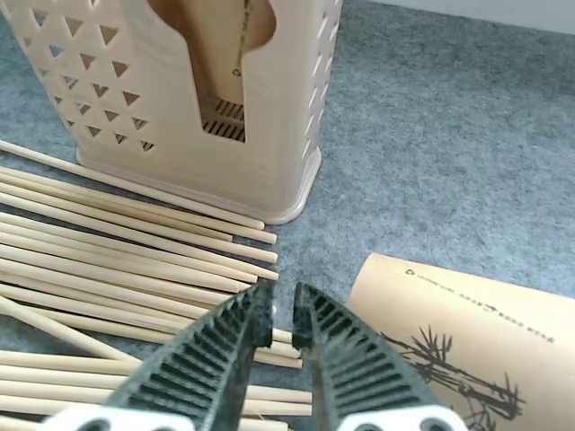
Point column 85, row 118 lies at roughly eight inches from the camera.
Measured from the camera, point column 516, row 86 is thirteen inches away.
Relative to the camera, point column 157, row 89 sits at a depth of seven inches.
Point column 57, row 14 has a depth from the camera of six inches.
